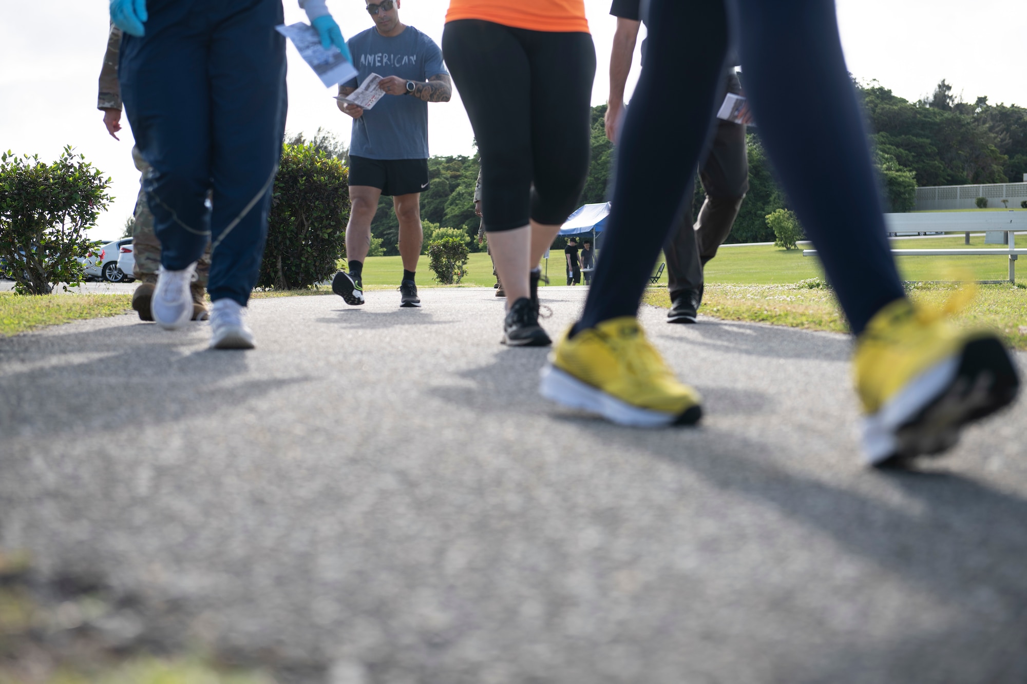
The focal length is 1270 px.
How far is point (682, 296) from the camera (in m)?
4.164
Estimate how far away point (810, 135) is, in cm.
227.4
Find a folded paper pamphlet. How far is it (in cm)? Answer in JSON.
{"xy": [318, 55], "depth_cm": 352.4}
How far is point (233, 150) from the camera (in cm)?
335.6
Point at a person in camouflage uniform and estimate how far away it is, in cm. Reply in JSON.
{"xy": [141, 209], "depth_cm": 435.3}
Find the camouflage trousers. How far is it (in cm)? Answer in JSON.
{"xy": [150, 238], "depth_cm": 436.6}
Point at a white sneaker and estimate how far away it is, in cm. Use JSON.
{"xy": [172, 298], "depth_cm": 346.1}
